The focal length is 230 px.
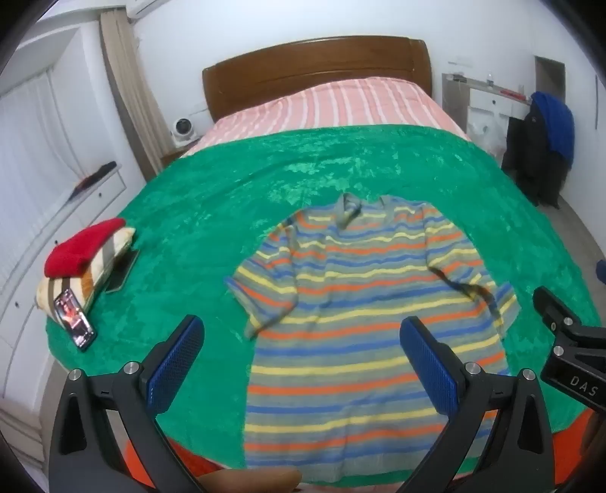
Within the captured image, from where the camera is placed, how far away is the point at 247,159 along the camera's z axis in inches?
33.02

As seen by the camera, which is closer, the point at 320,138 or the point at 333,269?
the point at 333,269

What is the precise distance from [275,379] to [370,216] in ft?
1.186

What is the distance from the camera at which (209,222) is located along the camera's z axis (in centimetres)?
55.4

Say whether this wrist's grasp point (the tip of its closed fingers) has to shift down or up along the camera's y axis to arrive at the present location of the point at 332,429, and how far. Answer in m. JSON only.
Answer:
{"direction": "down", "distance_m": 0.177}

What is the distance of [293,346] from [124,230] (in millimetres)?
617

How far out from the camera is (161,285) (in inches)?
16.66

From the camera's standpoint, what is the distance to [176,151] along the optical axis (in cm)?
177.4

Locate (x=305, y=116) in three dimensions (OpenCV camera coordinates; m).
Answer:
(0.020, -0.820, 1.270)

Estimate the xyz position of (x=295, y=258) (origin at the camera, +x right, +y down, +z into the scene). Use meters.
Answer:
(-0.011, 0.014, 0.418)

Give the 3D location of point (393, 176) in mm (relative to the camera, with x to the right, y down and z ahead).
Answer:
(255, -205, 591)

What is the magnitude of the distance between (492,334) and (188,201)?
814 millimetres

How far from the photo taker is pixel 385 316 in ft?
1.019

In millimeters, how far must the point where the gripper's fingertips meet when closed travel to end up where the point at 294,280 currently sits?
243

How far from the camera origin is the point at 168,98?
5.409 ft

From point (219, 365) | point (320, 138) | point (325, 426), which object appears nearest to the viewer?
point (325, 426)

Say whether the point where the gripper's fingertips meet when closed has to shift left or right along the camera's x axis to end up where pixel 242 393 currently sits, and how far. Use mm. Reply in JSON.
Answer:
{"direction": "left", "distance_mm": 78}

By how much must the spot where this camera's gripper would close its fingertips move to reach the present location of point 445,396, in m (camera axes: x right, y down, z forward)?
(0.050, 0.015, -0.074)

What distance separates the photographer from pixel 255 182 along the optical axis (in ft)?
2.220

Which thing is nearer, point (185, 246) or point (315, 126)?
point (185, 246)

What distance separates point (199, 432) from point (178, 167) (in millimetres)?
1149

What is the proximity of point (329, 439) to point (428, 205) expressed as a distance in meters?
0.484

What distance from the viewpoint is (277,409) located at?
243 mm

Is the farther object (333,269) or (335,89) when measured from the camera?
(335,89)

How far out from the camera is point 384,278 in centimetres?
35.4

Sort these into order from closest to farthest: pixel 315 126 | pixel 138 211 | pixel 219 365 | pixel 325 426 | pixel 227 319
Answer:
pixel 325 426 < pixel 219 365 < pixel 227 319 < pixel 138 211 < pixel 315 126

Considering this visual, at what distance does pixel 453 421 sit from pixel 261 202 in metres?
0.587
